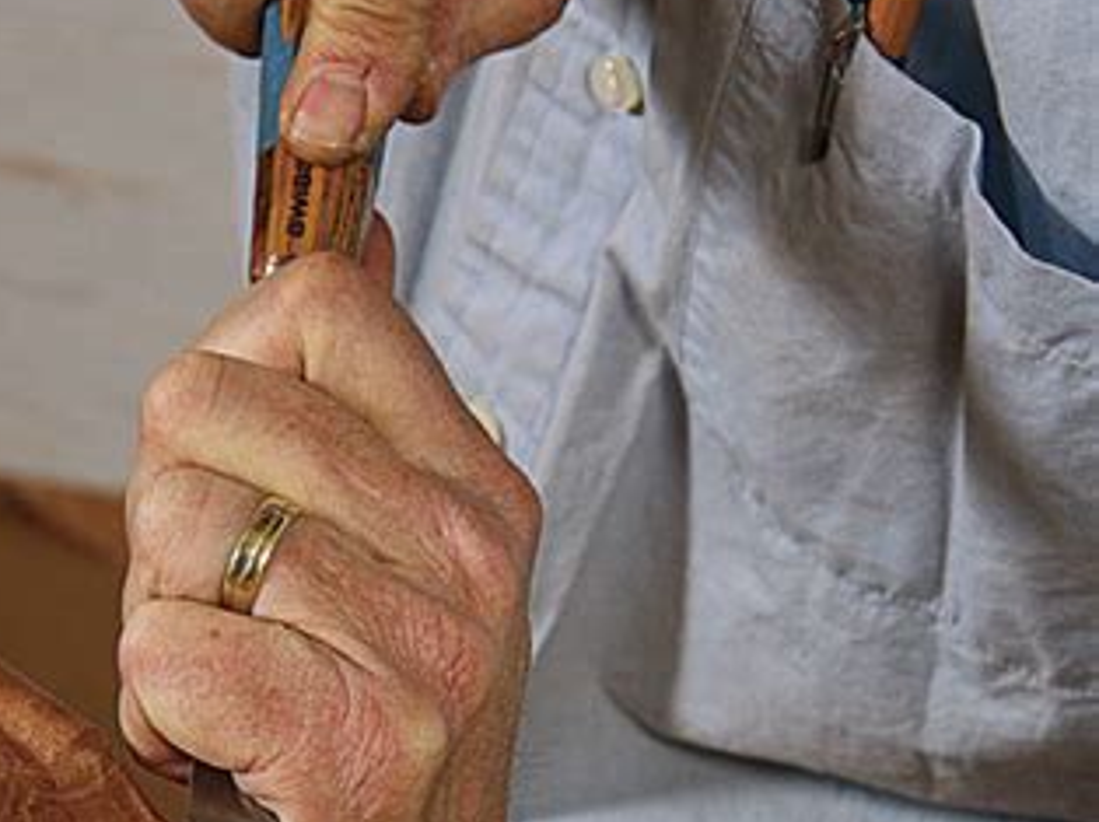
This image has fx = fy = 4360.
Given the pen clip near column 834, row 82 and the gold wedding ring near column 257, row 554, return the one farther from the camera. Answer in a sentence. Ranking the pen clip near column 834, row 82 and the gold wedding ring near column 257, row 554 by depth, the farther comes out as the pen clip.
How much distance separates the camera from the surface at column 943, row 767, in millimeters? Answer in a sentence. From the viewpoint of this photo, the surface at column 943, row 767 is 889 millimeters away.
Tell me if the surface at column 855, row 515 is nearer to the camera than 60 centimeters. no
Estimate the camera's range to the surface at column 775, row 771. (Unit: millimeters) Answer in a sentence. Seen from the camera, the surface at column 775, row 771 lies at a depth of 927 millimeters.
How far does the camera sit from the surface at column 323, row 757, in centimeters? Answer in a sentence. From the lens, the surface at column 323, row 757 is about 70.0 centimeters away.
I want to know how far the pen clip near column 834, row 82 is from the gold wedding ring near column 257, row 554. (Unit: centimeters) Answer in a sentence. The direct distance between the pen clip near column 834, row 82 and the gold wedding ring near column 257, row 554 works out to 18.5 centimeters.
